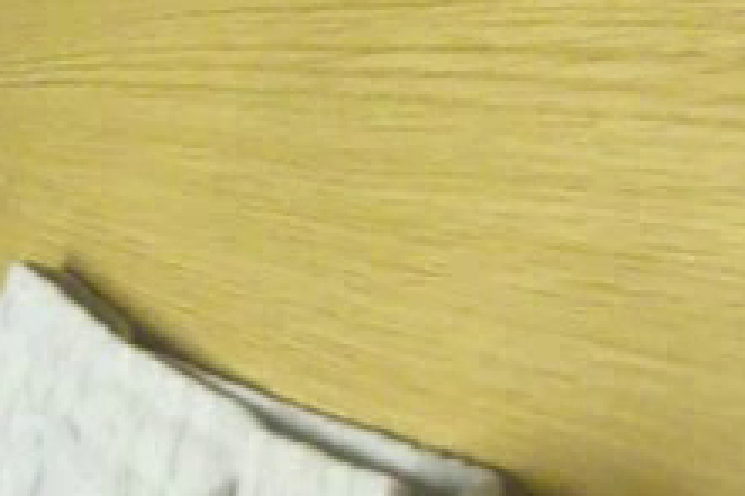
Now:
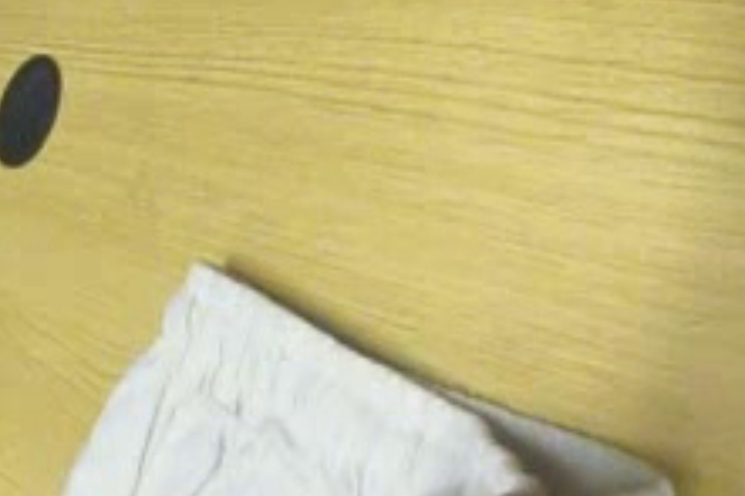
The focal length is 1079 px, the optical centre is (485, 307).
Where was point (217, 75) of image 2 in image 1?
[63, 79]
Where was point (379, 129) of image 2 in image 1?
[174, 115]
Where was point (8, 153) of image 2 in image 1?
out of view
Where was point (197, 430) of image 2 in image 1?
[28, 434]
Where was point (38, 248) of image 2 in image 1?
out of view
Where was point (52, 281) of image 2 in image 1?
out of view
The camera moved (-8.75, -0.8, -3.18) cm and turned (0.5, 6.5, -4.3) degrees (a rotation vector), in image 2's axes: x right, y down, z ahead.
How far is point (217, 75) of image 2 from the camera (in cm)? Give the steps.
In image 1: (63, 79)
Lens distortion: too large to triangulate
Depth ≈ 37.4 cm
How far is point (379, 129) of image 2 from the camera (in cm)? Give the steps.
In image 1: (174, 115)
Lens distortion: too large to triangulate
Depth ≈ 32.3 cm
